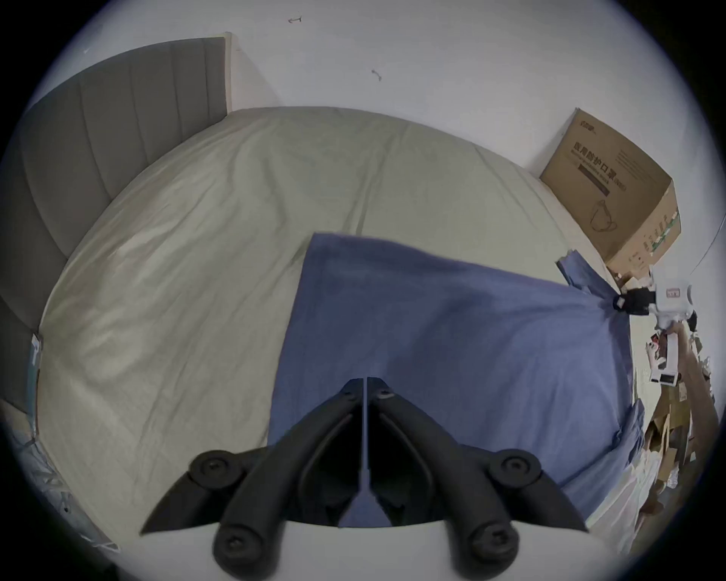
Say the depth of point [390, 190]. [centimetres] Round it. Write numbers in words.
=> Thirty centimetres
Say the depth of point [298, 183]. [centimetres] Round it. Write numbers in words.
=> Twenty-seven centimetres
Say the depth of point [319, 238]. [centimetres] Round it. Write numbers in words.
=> Twenty-two centimetres
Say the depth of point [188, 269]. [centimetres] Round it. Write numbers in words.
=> Seventeen centimetres
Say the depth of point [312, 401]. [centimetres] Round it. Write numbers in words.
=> Fourteen centimetres
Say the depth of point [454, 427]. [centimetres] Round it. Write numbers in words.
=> Fourteen centimetres
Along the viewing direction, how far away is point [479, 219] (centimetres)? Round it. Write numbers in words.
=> Thirty-one centimetres
